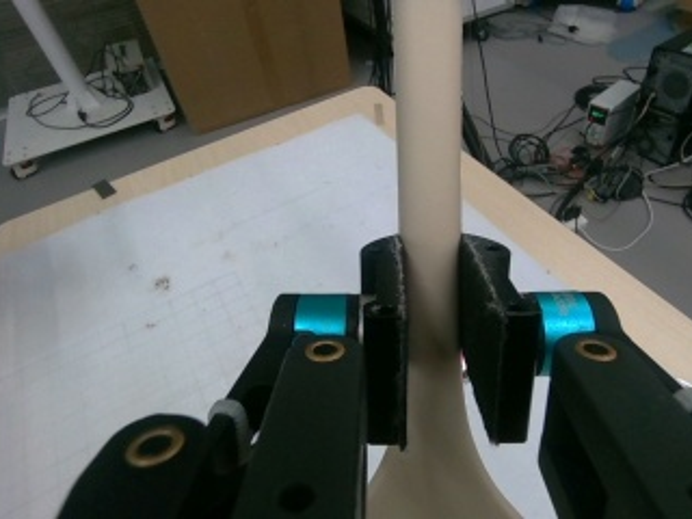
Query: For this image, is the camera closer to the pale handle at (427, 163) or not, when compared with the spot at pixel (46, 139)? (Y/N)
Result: Y.
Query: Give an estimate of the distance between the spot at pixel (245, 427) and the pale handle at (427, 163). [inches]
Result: 2.3 in.
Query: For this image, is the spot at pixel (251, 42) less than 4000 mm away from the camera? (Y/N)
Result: Y.
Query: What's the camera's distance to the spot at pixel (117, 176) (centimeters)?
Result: 186.2 cm.
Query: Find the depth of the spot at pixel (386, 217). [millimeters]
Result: 538 mm.
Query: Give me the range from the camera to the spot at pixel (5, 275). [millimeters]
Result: 571 mm.
